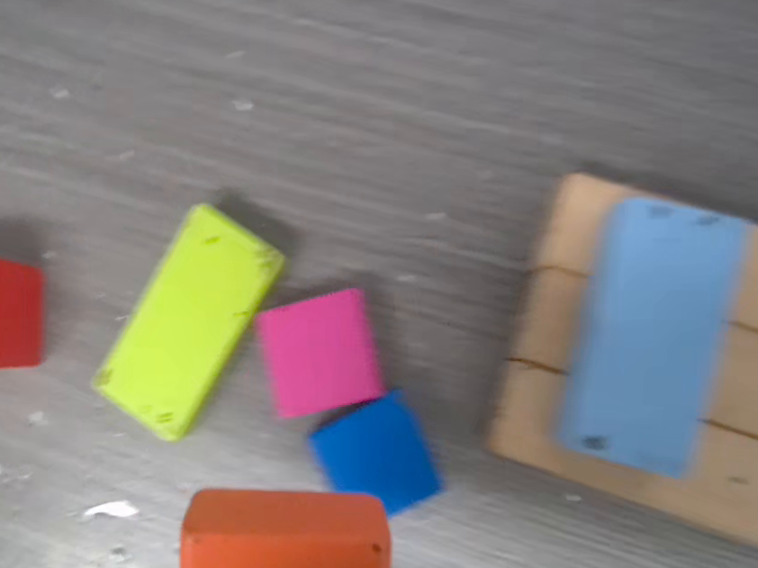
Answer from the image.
<question>If this photo were printed on thin paper, held up to a light and viewed from the back, on which side would the lime bar be: left or right?
Options: left | right</question>
<answer>right</answer>
<question>Suppose a cable pulls the orange block at <284, 559> and the lime bar toward the lens at the same speed. Does the orange block at <284, 559> arrive first?
Options: no | yes</question>
<answer>yes</answer>
<question>Placing cropped thumbnails of the dark blue cube at <374, 455> and the lime bar side by side in their original left-to-right order, which would be at the right end, the lime bar or the dark blue cube at <374, 455>?
Options: the dark blue cube | the lime bar</question>
<answer>the dark blue cube</answer>
<question>If a function returns true when its first argument is farther from the camera, does `check(the orange block at <284, 559>, the lime bar)` return true?
Options: yes | no</question>
<answer>no</answer>
